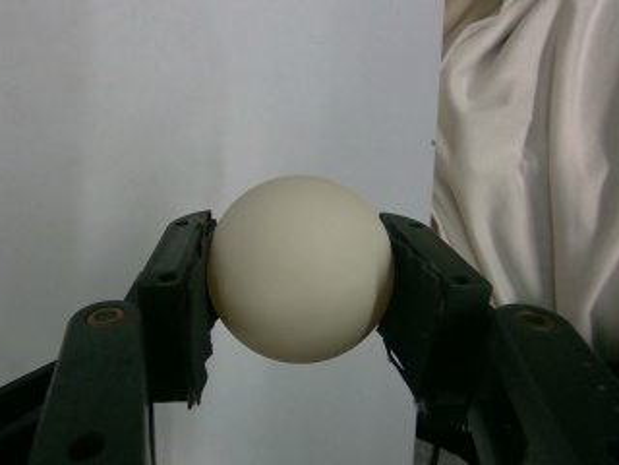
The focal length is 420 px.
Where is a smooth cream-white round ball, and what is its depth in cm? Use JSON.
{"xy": [298, 262], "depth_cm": 7.0}
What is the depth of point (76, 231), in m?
0.19
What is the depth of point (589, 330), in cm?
25.4
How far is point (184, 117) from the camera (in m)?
0.19
